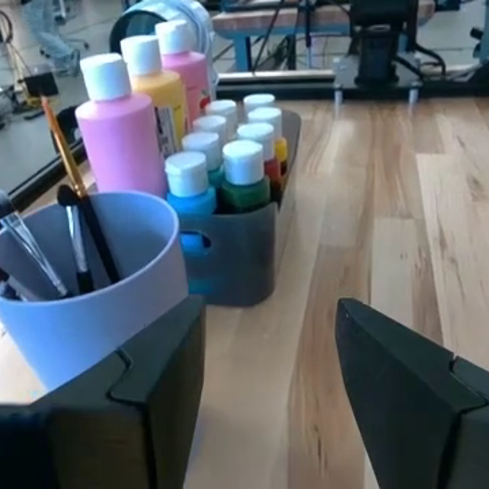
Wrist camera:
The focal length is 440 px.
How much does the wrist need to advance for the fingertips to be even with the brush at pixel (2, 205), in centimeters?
6.3 cm
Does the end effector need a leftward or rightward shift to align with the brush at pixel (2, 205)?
left
